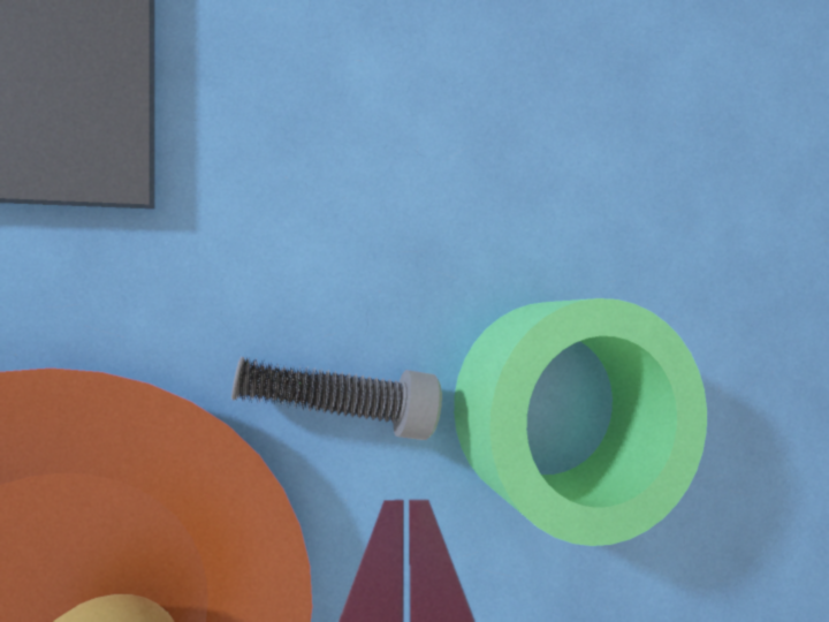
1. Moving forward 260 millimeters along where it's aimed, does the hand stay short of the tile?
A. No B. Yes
A
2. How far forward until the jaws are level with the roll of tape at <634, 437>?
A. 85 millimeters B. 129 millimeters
B
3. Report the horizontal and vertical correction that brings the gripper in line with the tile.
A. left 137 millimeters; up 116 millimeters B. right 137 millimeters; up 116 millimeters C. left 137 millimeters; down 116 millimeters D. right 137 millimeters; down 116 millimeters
A
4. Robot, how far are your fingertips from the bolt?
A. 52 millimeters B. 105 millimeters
B
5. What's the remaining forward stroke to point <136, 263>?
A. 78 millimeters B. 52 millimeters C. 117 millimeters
C
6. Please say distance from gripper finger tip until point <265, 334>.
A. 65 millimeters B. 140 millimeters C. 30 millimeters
B
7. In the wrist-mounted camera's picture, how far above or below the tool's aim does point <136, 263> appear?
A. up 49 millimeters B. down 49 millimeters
A
